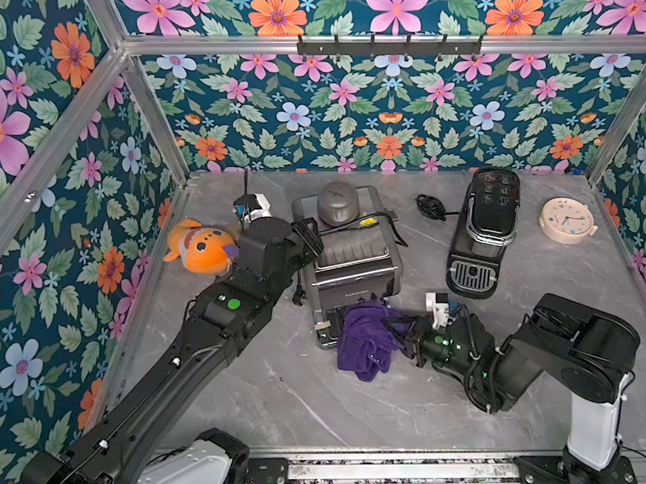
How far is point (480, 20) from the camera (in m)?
0.925
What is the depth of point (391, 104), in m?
1.096
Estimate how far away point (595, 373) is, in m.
0.491
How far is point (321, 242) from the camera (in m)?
0.699
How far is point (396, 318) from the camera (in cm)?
86.8
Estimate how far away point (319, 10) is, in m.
0.901
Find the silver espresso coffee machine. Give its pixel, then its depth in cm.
(360, 261), 70.1 cm
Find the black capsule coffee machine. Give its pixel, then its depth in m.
(487, 230), 0.822 m
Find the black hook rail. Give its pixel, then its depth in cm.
(336, 48), 93.9 cm
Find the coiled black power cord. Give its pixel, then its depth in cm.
(430, 206), 108.8 cm
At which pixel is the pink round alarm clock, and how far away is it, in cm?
(568, 220), 108.5 cm
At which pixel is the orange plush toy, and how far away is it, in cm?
(199, 249), 95.4 cm
